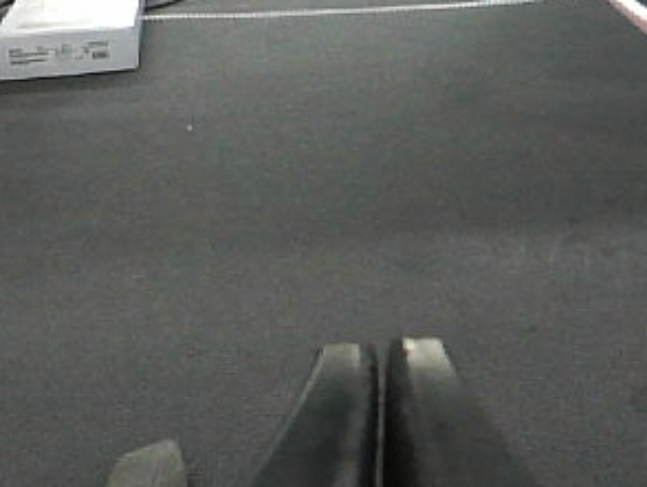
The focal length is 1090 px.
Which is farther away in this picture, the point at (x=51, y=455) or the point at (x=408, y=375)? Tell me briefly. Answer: Probably the point at (x=51, y=455).
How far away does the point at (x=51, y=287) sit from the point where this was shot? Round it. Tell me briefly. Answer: Roughly 64 cm from the viewpoint.
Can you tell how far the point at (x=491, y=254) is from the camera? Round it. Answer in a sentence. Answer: The point at (x=491, y=254) sits about 64 cm away.
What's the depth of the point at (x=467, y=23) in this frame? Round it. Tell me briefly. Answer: Roughly 123 cm from the viewpoint.
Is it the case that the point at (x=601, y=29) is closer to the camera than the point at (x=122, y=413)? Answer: No
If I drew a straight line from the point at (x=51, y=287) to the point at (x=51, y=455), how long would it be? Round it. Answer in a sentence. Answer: It comes to 17 cm.
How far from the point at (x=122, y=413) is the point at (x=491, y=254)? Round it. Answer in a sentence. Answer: My estimate is 24 cm.
